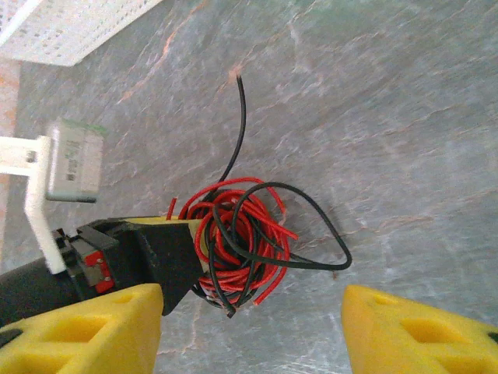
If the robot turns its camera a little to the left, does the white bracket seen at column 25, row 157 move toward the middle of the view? yes
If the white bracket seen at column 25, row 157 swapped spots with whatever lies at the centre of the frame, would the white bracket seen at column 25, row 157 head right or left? right
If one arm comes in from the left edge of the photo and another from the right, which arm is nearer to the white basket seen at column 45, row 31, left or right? left
